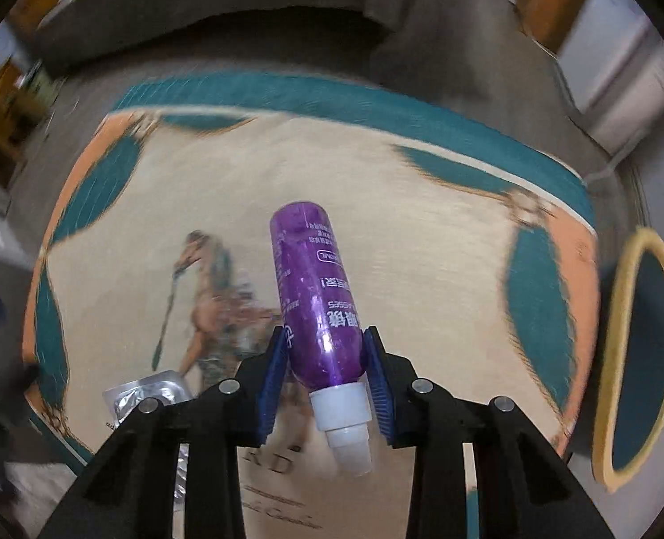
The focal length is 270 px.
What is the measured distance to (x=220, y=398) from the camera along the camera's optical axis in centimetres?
7.0

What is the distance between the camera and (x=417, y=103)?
17.3cm

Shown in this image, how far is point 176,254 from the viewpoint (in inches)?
6.40

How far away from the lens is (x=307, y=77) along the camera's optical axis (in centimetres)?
18.1

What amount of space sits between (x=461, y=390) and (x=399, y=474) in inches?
2.49

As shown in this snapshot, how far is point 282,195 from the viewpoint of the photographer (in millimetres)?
169

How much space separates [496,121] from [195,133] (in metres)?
0.611

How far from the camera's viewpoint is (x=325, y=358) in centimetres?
9.2

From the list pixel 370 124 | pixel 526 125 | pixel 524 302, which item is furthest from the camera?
pixel 526 125

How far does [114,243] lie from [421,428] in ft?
0.751

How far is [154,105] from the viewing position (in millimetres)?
186

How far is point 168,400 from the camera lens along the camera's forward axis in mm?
137

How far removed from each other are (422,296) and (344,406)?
8.7 cm

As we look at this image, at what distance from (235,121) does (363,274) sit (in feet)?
0.496

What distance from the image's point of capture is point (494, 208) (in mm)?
159

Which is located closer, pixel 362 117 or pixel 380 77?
pixel 362 117

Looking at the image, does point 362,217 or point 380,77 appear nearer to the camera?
point 362,217

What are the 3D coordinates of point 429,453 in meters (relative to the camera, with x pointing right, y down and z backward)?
(0.022, 0.042, -0.049)

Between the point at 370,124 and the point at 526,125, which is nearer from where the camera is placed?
the point at 370,124

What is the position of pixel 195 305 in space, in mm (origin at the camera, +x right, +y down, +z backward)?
(-85, 23, -155)

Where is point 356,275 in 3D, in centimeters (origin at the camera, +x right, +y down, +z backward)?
(1.4, 0.3, -15.7)

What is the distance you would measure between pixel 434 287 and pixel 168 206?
0.620 feet

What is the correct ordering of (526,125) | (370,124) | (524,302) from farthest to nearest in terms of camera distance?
(526,125), (370,124), (524,302)
